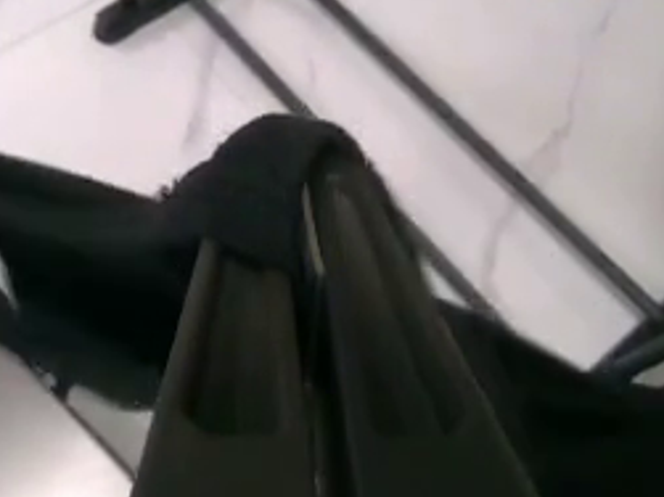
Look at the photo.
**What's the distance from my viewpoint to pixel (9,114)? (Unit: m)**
0.994

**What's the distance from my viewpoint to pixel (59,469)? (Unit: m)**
0.637

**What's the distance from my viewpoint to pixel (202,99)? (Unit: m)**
1.071

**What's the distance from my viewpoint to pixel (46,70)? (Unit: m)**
1.029

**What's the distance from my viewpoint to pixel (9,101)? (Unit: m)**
1.002

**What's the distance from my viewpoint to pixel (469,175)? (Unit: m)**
1.124

